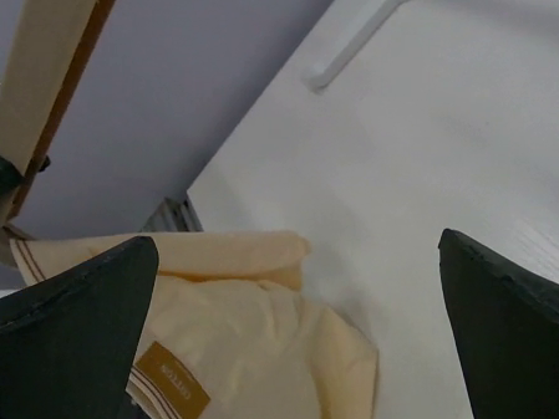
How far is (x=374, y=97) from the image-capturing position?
580 millimetres

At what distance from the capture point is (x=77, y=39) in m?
0.173

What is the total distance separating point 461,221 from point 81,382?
38.4 centimetres

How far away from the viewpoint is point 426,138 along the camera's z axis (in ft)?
1.631

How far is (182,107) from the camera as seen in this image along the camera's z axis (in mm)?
792

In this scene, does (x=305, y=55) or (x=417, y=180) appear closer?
(x=417, y=180)

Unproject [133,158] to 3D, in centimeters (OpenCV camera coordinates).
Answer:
(-23.5, -8.4, 81.3)

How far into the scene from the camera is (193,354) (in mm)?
346

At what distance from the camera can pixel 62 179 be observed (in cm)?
79.3

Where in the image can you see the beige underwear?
(249, 337)

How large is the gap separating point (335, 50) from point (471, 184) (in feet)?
0.968

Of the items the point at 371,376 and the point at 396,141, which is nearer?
the point at 371,376

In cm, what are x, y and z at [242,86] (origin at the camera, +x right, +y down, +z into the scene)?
(-6.1, -20.3, 80.6)

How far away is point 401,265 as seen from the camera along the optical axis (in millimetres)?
460

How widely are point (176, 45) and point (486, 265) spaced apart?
0.706m

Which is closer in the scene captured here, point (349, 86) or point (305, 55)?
point (349, 86)

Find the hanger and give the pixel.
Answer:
[44, 66]

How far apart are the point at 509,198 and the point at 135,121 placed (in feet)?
1.896

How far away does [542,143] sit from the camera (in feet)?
1.319
